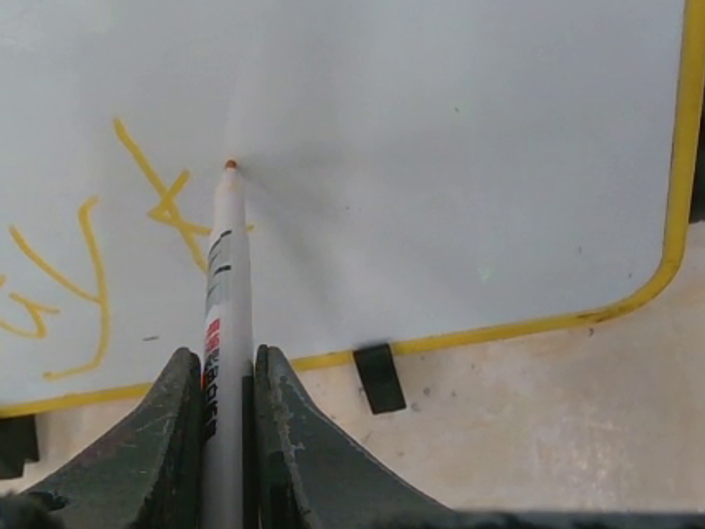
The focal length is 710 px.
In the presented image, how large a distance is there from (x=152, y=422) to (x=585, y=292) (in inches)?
7.61

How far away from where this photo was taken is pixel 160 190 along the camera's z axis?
0.701 ft

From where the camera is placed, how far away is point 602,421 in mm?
276

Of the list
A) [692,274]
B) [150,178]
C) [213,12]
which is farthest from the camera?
[692,274]

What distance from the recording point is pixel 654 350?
0.28 meters

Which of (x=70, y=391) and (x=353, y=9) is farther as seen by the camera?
(x=70, y=391)

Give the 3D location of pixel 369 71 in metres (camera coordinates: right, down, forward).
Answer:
(0.004, -0.053, 0.199)

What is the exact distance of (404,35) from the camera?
19.5cm

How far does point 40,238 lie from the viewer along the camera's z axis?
0.715ft

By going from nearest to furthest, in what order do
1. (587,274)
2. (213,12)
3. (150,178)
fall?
(213,12) < (150,178) < (587,274)

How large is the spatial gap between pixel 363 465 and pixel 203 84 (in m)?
0.14

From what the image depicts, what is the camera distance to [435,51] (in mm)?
199

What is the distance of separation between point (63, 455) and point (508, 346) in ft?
0.62

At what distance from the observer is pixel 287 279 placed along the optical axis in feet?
0.80

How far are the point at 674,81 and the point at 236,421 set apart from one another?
6.55 inches

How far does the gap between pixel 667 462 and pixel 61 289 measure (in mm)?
224

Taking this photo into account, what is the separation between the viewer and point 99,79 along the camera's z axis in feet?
0.62

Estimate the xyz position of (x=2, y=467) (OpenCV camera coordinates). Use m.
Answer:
(-0.142, 0.082, 0.271)

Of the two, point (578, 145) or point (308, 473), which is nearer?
point (308, 473)

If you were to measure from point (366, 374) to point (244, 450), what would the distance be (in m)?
0.15

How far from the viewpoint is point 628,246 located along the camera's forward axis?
0.818 feet

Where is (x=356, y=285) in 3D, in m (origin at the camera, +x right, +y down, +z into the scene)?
(0.001, 0.007, 0.248)
